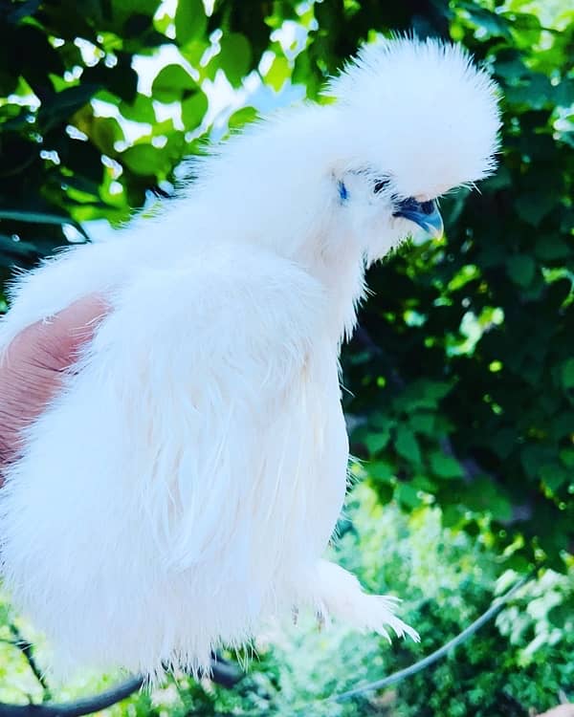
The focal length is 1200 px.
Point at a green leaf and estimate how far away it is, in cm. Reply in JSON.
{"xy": [234, 56], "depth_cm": 89.7}
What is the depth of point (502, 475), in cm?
120.7
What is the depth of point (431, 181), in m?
0.657
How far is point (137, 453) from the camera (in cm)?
64.2
